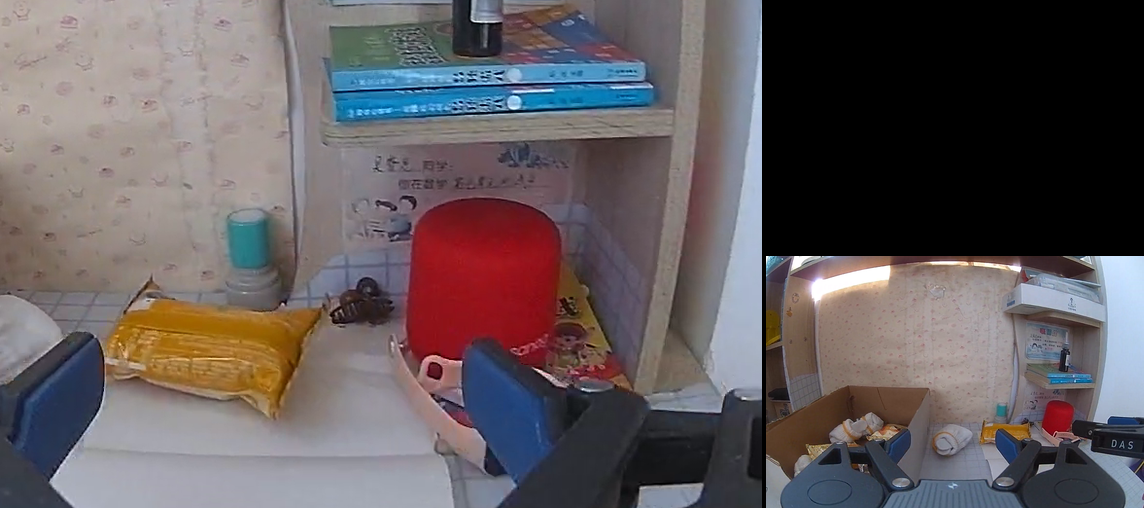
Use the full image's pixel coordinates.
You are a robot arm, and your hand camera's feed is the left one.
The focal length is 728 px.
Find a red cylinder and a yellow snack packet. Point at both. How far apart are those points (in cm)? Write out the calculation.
Red cylinder: at (486, 290), depth ≈ 32.7 cm
Yellow snack packet: at (213, 353), depth ≈ 35.1 cm
Gap across the image ≈ 13.3 cm
Depth gap = 35.1 - 32.7 = 2.4 cm
Distance = sqrt(gap across the image^2 + depth gap^2) = sqrt(13.3^2 + 2.4^2) = 13.5 cm
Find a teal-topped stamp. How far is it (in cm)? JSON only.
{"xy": [253, 261], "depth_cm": 45.9}
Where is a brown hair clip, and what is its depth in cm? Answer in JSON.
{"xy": [362, 305], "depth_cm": 43.7}
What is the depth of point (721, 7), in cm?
32.0
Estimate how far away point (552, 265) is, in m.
0.33
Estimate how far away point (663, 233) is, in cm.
31.0
